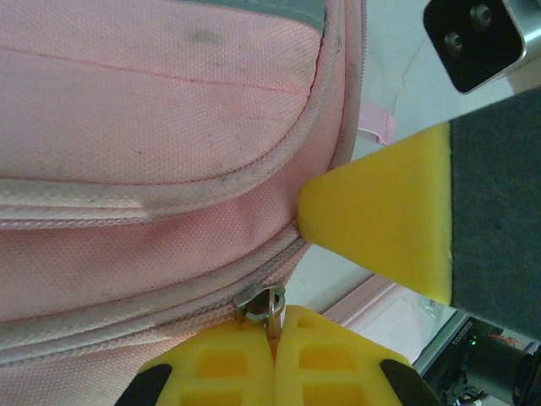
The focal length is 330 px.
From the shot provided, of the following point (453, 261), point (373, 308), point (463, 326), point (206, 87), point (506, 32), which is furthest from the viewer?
point (463, 326)

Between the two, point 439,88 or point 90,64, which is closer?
point 90,64

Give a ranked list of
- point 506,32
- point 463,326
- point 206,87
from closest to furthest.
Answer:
1. point 206,87
2. point 506,32
3. point 463,326

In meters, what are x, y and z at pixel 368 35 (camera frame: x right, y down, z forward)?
(0.081, -0.137, 0.272)

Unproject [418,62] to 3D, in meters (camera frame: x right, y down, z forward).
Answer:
(0.141, -0.134, 0.314)

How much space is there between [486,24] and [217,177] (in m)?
0.119

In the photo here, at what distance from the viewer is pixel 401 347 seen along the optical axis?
0.300 metres

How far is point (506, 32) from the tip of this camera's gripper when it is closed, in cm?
12.8

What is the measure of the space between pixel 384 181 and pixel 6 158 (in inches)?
3.01

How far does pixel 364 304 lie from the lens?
10.62 inches

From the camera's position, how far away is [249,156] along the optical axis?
0.086 metres

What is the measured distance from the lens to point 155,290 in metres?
0.080

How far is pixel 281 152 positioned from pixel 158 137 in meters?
0.032

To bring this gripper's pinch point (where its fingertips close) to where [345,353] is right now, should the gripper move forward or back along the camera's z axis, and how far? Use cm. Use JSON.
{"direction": "back", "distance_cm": 2.4}

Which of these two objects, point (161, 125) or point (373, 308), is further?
point (373, 308)

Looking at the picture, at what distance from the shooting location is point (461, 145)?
0.197 feet

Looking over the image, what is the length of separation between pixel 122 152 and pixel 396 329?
29.1 centimetres

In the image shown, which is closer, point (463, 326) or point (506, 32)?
point (506, 32)

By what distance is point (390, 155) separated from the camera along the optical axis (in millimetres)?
71

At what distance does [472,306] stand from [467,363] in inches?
16.89

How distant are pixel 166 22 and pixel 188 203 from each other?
0.045 metres

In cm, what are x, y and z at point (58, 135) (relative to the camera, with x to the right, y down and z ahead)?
(-4.4, -1.4, 6.9)

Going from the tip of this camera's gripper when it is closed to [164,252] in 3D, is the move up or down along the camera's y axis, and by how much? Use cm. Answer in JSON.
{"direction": "up", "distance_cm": 2.3}

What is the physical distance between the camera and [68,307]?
73mm

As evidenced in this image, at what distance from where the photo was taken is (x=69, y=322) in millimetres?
72

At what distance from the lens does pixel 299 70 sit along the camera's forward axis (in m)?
0.095

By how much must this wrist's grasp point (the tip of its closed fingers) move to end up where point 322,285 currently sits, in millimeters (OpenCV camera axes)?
(40, 32, 174)
